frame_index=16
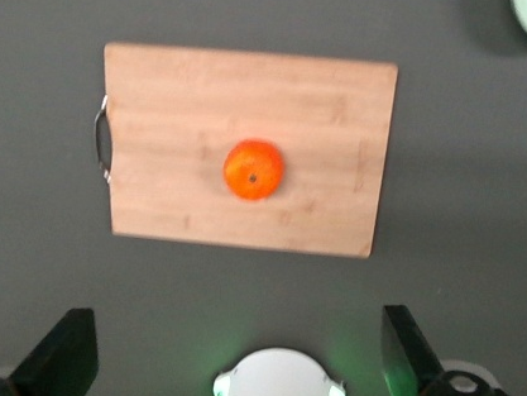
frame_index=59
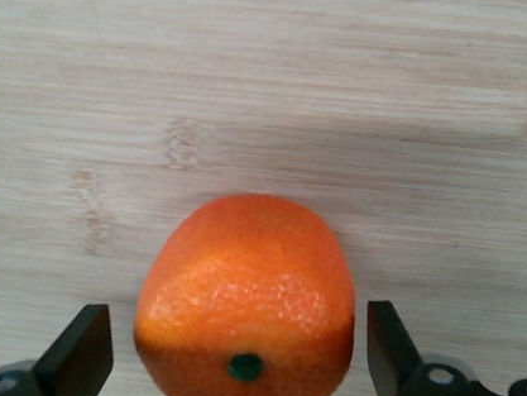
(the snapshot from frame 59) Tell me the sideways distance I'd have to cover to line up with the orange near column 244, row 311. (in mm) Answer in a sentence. The off-center distance of the orange near column 244, row 311 from the gripper centerline is 3 millimeters to the right.
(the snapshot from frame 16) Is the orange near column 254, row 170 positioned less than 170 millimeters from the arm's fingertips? No.
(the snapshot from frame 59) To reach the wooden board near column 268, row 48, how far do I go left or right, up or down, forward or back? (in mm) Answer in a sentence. The three-part move needed to put the fingertips on the wooden board near column 268, row 48 is 9 millimeters to the right, 96 millimeters up and 3 millimeters forward.
